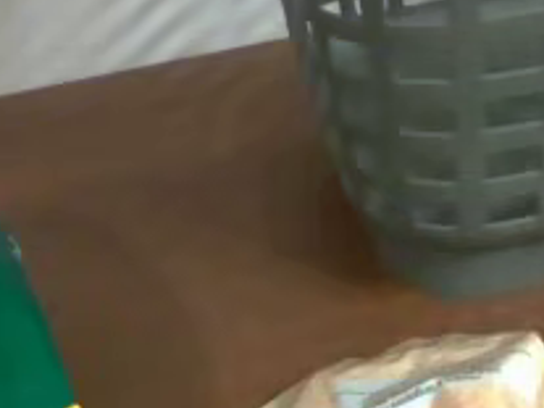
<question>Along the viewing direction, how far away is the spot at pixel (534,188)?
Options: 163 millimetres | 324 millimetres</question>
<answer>324 millimetres</answer>
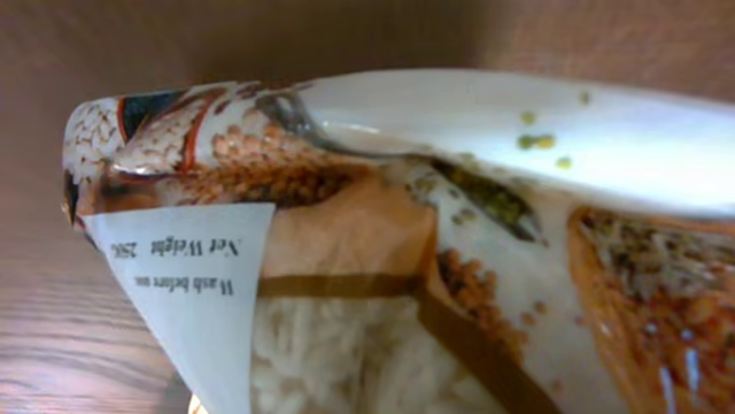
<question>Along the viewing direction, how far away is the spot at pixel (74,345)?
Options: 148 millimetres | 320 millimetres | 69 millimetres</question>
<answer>148 millimetres</answer>
